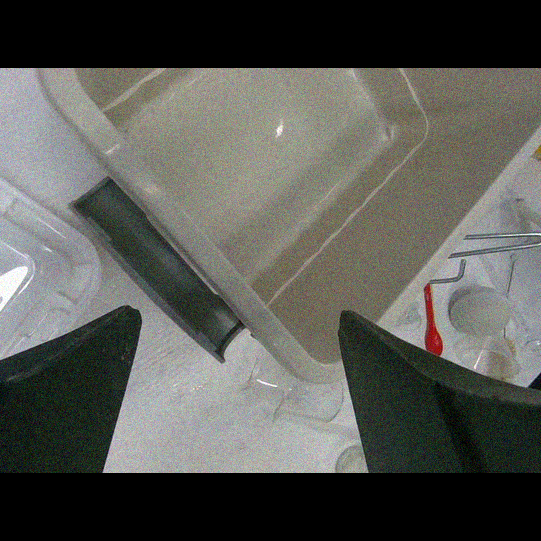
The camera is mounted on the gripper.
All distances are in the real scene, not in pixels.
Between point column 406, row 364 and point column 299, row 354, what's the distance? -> 0.096 m.
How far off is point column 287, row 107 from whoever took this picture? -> 0.333 m.
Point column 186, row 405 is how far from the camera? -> 0.313 m.
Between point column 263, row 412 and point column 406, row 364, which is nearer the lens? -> Point column 406, row 364.
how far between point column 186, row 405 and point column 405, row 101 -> 0.354 m.
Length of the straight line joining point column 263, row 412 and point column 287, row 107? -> 0.286 m.
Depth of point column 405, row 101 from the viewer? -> 0.367 m.
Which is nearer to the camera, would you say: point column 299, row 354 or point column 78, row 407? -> Point column 78, row 407.
